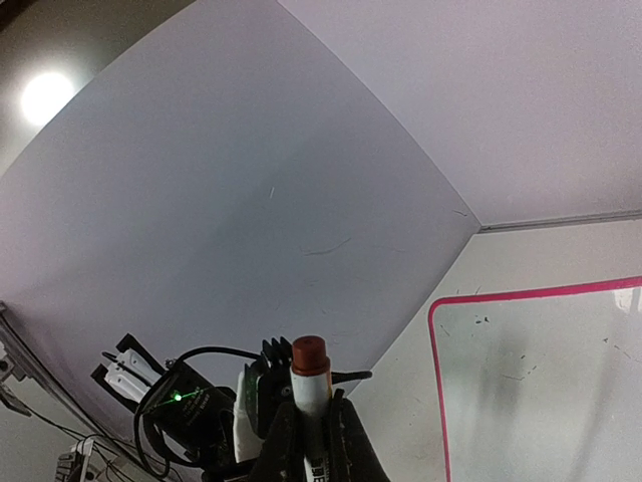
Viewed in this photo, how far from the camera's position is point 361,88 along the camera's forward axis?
0.836 metres

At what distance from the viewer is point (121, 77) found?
0.666 meters

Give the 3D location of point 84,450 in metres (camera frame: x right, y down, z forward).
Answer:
(-0.511, 0.463, 0.556)

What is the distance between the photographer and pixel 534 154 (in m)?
0.593

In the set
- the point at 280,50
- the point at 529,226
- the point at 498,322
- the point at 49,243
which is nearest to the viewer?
the point at 498,322

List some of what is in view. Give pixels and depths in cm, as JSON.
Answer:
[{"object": "whiteboard", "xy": [542, 401], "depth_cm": 21.4}]

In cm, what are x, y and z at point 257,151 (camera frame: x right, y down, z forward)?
(-12.8, -20.6, 75.4)

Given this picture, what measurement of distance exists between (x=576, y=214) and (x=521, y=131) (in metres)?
0.227

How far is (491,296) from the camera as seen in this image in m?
0.264

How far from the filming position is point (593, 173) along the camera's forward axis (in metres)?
0.499

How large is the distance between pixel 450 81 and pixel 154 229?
695 millimetres

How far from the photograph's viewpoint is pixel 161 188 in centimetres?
69.1

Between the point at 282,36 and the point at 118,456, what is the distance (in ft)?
3.688

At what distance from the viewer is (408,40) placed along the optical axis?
616mm

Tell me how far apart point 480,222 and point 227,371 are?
0.781 metres

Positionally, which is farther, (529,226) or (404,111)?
(404,111)

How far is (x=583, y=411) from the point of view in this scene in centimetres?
17.9

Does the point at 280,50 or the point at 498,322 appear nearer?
the point at 498,322
